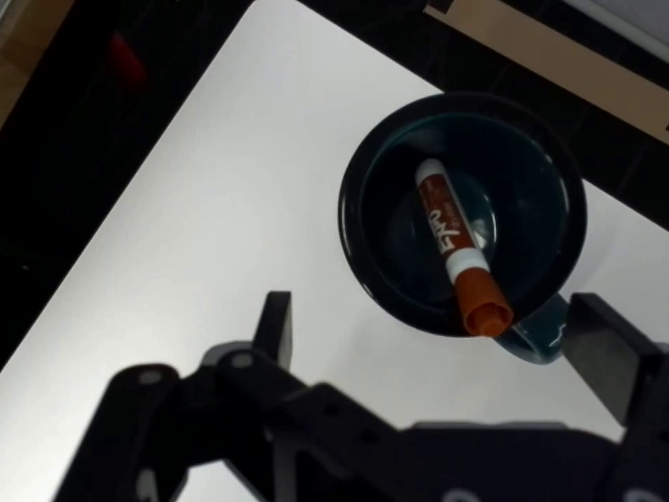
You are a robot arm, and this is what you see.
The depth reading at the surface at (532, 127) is 21.9 centimeters.
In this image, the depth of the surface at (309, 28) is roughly 31.1 centimeters.
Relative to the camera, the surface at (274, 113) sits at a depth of 30.8 centimeters.
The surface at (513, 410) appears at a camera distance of 30.2 centimeters.
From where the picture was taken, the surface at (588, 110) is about 109.1 centimeters away.
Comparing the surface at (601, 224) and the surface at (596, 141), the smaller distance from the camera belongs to the surface at (601, 224).
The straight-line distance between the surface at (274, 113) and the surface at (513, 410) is 22.6 centimeters.
